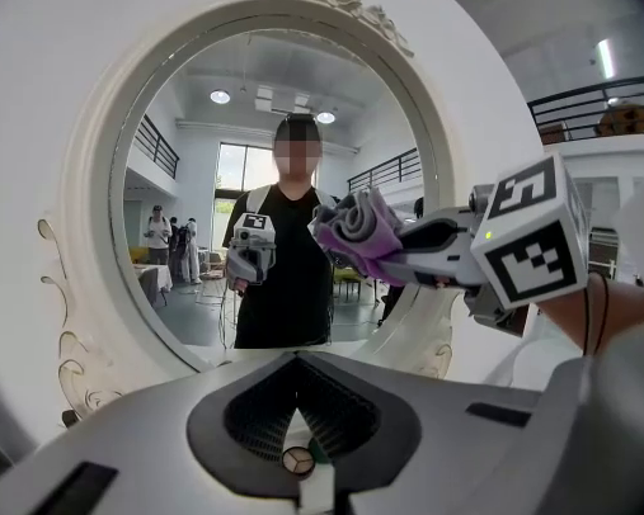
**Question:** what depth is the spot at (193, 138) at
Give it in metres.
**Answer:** 4.288 metres, roughly.

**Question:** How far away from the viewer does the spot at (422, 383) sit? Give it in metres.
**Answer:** Depth: 0.067 metres.

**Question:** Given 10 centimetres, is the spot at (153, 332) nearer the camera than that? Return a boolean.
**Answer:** false

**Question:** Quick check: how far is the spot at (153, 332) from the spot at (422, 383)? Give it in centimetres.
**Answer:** Estimated: 25.0 centimetres.

